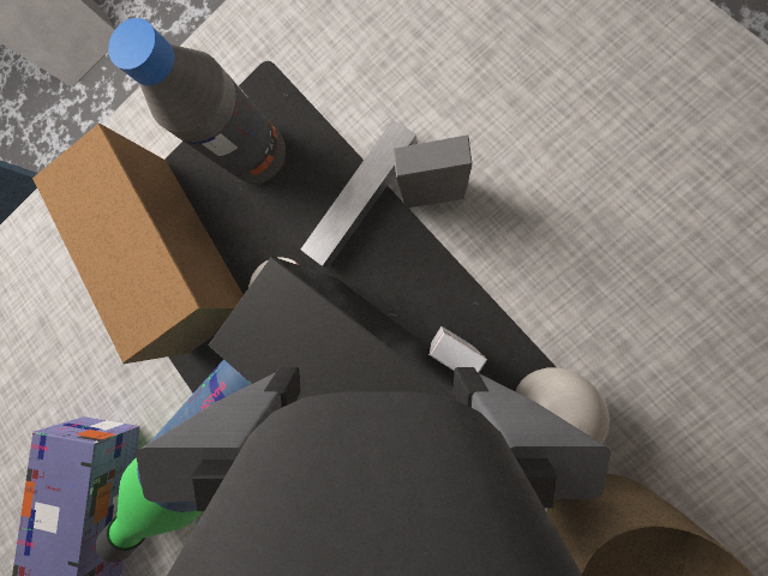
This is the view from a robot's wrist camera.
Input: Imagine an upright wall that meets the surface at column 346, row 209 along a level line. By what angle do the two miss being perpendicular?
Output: ~0°
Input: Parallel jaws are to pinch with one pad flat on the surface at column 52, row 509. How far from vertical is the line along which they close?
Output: ~0°
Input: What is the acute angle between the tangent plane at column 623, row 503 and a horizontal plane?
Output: ~89°
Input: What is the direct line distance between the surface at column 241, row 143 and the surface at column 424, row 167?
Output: ~6 inches
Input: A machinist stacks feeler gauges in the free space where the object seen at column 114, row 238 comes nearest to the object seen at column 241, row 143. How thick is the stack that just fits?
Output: ~2 inches
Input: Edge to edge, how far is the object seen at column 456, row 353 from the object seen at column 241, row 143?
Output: ~8 inches
